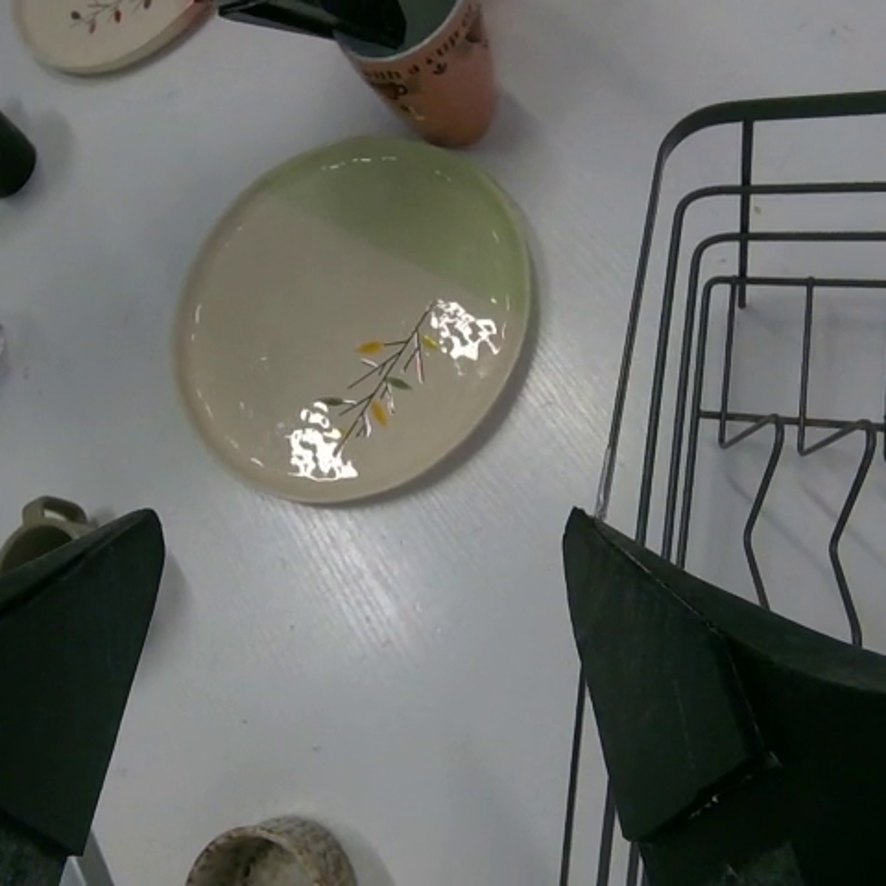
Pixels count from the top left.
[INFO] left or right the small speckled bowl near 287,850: left
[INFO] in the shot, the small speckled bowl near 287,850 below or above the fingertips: below
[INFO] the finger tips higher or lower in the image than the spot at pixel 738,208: lower
